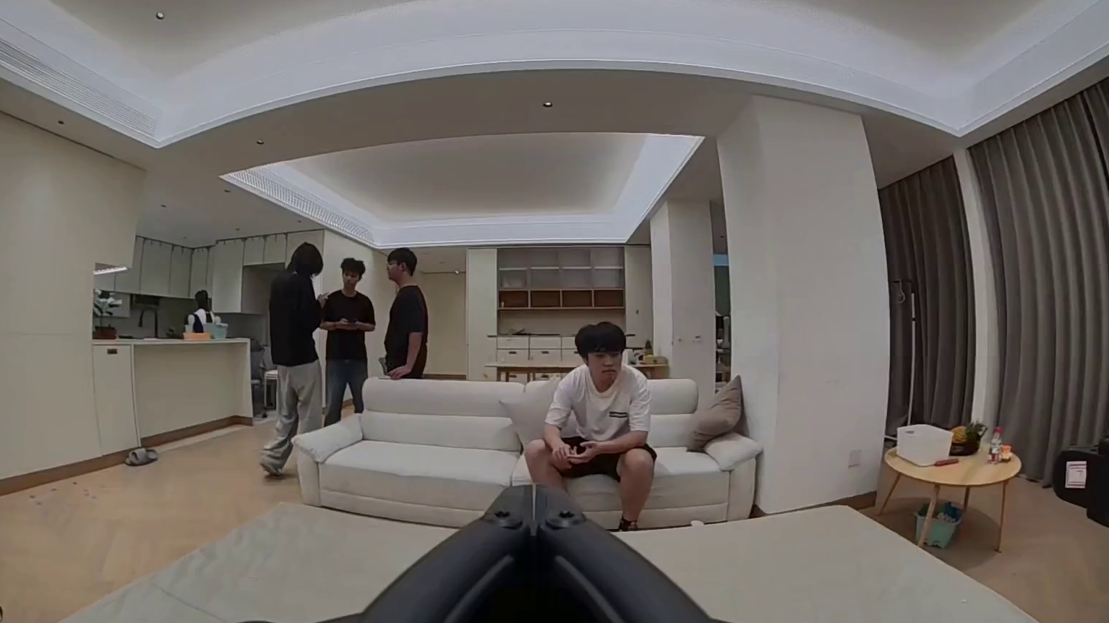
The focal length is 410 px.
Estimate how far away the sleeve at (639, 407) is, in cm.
196.8
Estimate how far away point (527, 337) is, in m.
6.096
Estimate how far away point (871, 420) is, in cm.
176.3
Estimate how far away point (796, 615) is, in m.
0.599
